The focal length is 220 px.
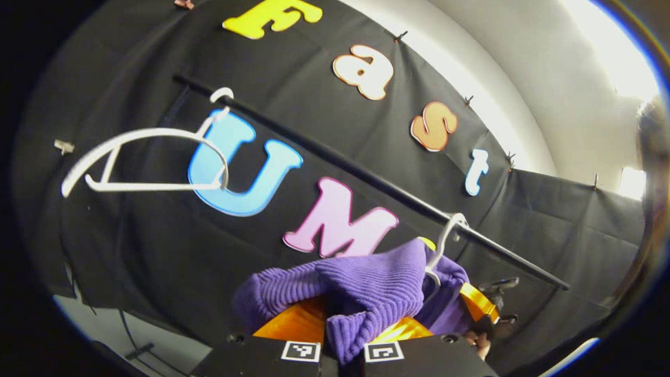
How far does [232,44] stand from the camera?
518 mm

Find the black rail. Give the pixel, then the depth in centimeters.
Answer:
[350, 167], 25.2 centimeters

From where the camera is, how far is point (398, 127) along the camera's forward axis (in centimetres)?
76.9

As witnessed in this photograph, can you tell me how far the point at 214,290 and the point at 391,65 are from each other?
1153mm

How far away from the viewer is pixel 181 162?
538 mm

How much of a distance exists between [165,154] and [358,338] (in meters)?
0.710

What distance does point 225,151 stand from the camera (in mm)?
568

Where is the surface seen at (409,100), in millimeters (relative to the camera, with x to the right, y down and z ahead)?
(293, -395, 779)

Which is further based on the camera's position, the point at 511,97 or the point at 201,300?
the point at 511,97

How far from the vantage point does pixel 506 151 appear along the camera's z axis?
1.145m

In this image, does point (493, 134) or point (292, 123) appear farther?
point (493, 134)

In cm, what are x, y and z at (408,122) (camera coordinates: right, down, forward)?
(28.3, -29.0, 78.4)

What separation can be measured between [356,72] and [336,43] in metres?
0.154

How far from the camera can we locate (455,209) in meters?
0.901

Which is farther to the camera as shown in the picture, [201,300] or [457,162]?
[457,162]

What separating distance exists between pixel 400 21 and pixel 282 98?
52.90 inches

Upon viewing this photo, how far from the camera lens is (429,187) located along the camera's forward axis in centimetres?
84.1

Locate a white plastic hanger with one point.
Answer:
[439, 252]

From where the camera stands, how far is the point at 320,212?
680mm
